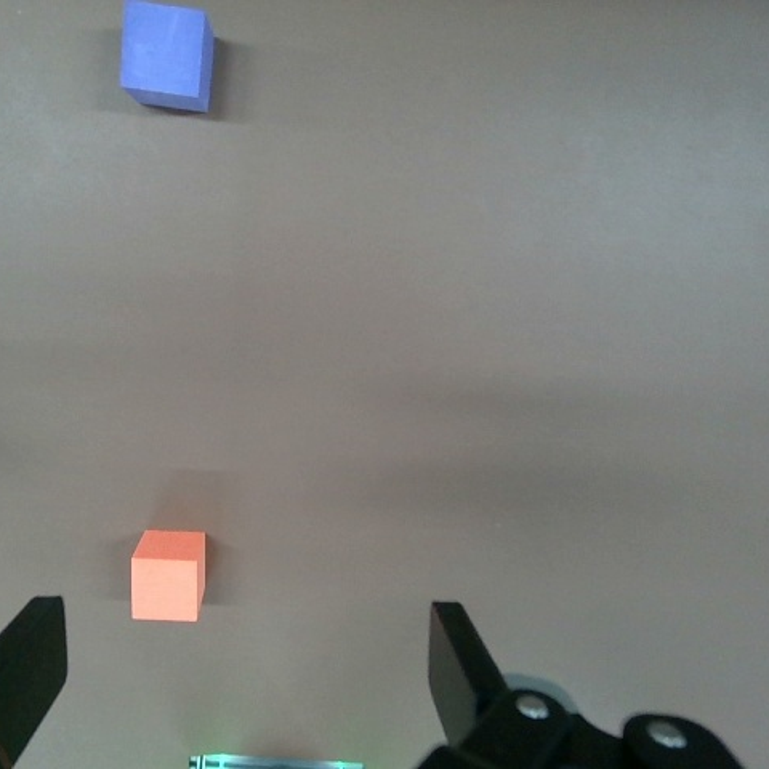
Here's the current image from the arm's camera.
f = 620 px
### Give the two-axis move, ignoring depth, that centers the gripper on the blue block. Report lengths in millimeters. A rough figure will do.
80 mm to the left, 283 mm up

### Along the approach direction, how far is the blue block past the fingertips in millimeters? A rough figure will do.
approximately 331 mm

